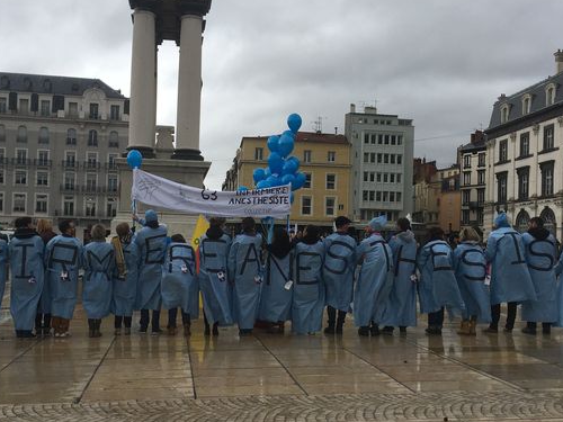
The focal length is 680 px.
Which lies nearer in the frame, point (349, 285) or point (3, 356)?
point (3, 356)

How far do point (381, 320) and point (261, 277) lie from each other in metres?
2.02

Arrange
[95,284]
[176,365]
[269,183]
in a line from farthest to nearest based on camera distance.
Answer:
[269,183] > [95,284] > [176,365]

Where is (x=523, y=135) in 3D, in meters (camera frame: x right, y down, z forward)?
(24.84, -7.76, 70.24)

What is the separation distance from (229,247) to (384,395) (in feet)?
15.4

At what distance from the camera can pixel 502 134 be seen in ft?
245

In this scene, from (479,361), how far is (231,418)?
3.92 meters

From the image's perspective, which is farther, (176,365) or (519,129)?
(519,129)

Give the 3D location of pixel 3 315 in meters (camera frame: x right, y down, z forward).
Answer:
(-5.47, 2.06, 13.22)

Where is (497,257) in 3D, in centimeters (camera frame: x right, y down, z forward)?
(361, 77, 1144)

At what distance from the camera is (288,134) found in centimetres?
1638

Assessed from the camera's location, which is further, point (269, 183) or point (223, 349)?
point (269, 183)

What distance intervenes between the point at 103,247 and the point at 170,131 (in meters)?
18.0

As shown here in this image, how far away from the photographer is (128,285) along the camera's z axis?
1058 cm

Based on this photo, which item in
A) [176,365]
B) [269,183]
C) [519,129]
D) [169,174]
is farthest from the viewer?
[519,129]

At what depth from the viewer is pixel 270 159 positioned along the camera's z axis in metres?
15.9

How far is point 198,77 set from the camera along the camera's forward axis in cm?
2344

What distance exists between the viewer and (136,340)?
991 centimetres

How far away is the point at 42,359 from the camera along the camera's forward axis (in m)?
8.35

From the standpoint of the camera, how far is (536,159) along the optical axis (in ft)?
220

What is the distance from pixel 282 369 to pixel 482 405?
2.42 m

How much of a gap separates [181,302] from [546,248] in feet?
20.2

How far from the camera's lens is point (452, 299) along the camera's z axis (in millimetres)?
10773
